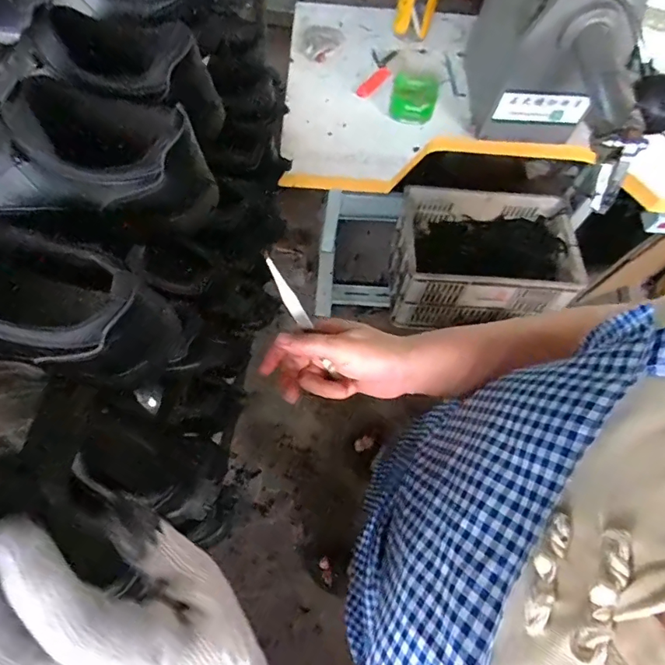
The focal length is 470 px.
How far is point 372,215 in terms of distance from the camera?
1.761 m

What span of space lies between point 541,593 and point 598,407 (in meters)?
0.093

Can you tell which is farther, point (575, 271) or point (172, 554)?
point (575, 271)

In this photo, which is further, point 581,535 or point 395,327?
point 395,327

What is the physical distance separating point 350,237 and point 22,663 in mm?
1773

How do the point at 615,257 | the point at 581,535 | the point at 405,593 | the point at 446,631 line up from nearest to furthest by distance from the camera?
the point at 581,535, the point at 446,631, the point at 405,593, the point at 615,257

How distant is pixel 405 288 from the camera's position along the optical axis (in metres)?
1.503

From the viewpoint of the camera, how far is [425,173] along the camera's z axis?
5.160ft

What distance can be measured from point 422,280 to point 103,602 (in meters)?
1.316

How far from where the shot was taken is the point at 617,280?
1.818 m

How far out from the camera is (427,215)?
5.569 ft

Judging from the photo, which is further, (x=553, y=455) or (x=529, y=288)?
(x=529, y=288)

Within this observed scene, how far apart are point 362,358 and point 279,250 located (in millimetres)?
1375

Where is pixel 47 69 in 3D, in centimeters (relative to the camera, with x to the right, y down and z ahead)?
(-22.9, -21.2, 36.2)

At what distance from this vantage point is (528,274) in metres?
1.725

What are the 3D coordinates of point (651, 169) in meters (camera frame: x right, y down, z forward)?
(0.687, -0.352, 1.020)

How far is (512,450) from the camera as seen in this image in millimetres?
282

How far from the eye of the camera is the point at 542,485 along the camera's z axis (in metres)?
0.252

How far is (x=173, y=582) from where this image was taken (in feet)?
0.772

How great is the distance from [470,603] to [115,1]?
1.895ft

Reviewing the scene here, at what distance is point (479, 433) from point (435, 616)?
111 mm

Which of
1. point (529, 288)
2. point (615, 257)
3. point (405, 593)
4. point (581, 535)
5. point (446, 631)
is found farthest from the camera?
point (615, 257)

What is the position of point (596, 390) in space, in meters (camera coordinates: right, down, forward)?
(0.140, 0.030, 0.255)
